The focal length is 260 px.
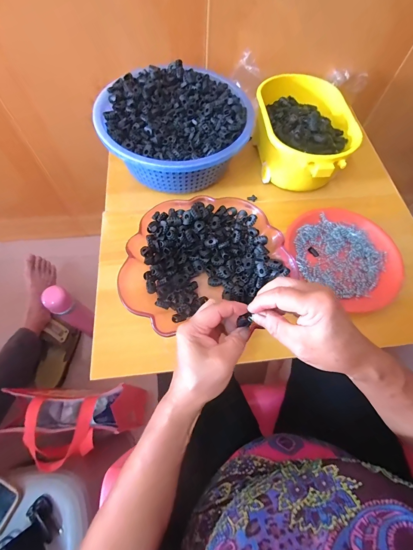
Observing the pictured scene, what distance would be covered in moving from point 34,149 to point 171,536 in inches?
33.82

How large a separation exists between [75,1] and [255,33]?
34.1cm

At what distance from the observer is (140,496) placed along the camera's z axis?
24.0cm

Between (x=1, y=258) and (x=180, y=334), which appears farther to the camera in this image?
(x=1, y=258)

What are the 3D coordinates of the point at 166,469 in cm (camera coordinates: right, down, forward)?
(-3.9, 19.2, 25.7)

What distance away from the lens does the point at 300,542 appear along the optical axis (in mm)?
194

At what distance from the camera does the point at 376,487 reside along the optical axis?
22.1 cm

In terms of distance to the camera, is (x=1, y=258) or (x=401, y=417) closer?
(x=401, y=417)

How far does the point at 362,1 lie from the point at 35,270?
1.029m

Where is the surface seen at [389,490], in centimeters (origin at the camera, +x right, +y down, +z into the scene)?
(15.2, 17.9, 21.6)

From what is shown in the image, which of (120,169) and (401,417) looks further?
(120,169)

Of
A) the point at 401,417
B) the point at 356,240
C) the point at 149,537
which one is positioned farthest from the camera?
the point at 356,240

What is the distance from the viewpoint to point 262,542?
0.196 metres

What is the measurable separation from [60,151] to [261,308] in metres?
0.705

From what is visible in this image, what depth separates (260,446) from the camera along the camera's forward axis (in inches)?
14.39

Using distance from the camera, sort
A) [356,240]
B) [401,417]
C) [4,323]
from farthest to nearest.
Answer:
[4,323] > [356,240] > [401,417]

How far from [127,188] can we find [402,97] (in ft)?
4.443

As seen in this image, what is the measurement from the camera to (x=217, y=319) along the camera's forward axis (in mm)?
270

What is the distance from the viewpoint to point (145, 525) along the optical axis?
238 mm

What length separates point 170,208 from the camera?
0.436m

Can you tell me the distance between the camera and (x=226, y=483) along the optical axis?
0.332 m

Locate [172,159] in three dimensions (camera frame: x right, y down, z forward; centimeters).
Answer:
(-5.5, -18.8, 42.2)

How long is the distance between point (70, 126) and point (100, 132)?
29.9cm
